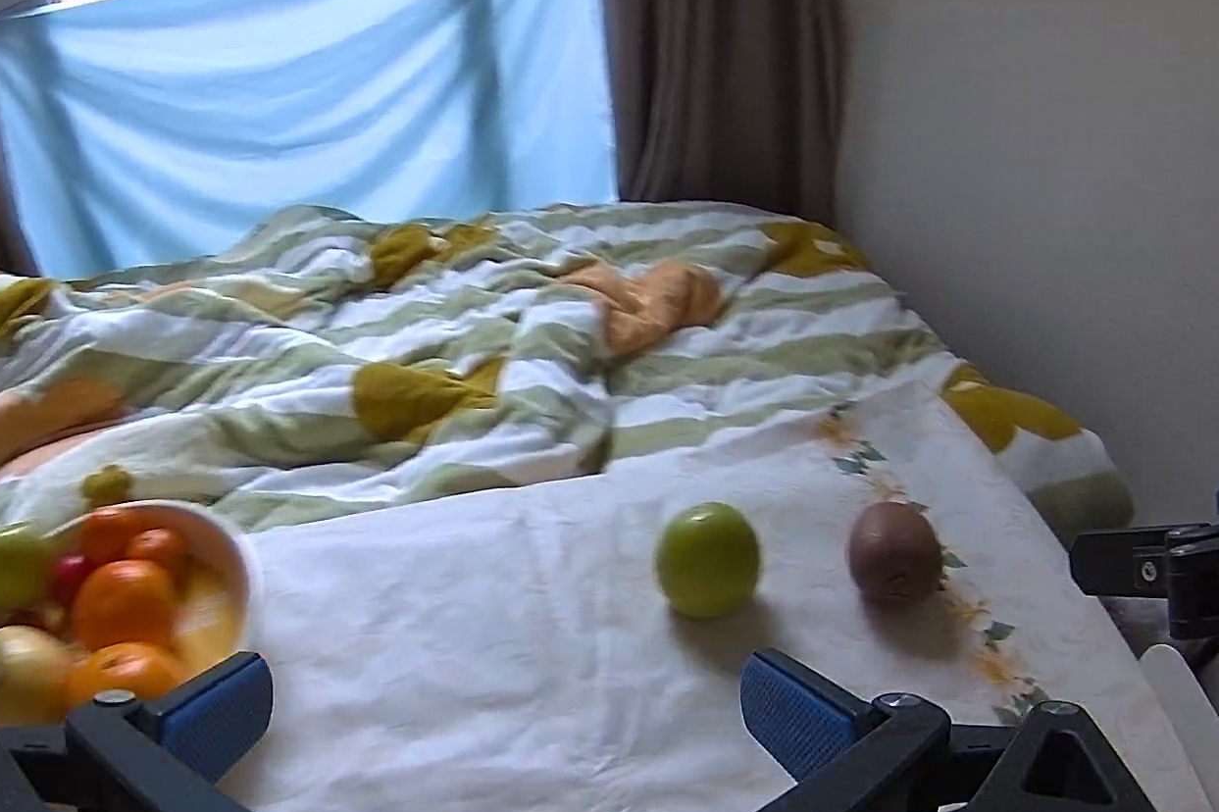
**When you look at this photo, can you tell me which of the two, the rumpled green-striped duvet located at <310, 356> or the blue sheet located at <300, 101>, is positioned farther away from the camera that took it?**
blue sheet

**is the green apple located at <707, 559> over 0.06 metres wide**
No

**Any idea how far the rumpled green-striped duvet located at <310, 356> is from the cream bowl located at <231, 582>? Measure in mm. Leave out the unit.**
523

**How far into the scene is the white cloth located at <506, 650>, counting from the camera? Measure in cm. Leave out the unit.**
33.3

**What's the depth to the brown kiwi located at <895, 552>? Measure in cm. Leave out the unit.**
31.0

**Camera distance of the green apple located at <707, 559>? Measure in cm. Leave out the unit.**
31.7

